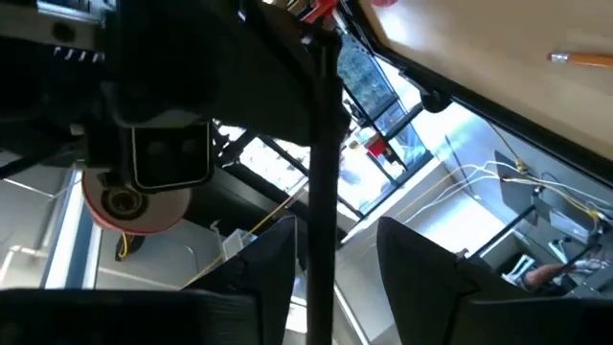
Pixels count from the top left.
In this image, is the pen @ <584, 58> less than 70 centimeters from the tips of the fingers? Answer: Yes
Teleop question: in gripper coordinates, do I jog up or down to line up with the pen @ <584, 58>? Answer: Up
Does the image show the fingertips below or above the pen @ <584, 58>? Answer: Below
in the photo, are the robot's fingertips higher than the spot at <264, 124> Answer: No
